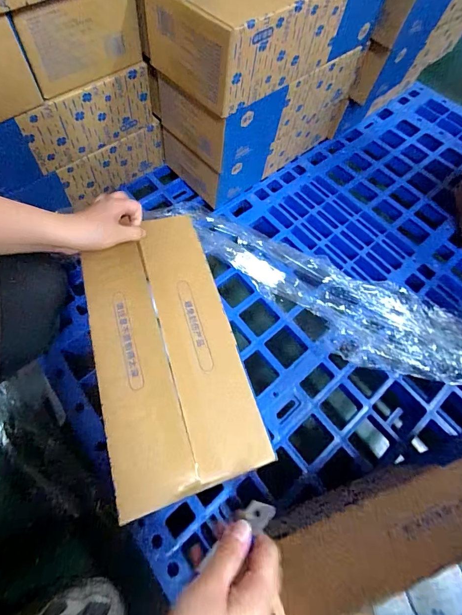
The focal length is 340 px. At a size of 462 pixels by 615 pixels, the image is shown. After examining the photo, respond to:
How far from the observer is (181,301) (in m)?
0.45

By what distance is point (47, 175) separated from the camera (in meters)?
0.50

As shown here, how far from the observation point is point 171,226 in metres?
0.47

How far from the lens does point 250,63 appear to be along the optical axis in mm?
370

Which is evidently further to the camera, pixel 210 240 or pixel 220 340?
pixel 210 240

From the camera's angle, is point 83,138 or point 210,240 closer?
point 83,138

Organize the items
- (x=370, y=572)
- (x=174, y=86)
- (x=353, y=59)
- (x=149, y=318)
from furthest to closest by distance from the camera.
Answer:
(x=353, y=59)
(x=174, y=86)
(x=149, y=318)
(x=370, y=572)

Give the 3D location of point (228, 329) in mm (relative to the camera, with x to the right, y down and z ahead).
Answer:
(-6, 18, 442)

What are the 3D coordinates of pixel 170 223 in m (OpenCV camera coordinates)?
(-0.089, -0.128, 0.474)

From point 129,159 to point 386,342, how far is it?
545 millimetres

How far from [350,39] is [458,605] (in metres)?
0.69

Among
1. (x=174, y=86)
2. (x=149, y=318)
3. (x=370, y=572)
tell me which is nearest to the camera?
(x=370, y=572)

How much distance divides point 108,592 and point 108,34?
757 mm

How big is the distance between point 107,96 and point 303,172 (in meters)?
0.43

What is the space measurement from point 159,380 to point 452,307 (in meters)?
0.51

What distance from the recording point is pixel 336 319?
587mm

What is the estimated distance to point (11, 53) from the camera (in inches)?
12.89

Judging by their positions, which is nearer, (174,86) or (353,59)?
(174,86)

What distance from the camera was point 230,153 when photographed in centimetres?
52.0

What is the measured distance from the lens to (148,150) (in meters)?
0.60

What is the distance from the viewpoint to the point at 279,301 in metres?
0.60

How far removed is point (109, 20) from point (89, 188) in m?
0.28

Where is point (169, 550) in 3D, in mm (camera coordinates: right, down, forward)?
(-76, 270, 466)
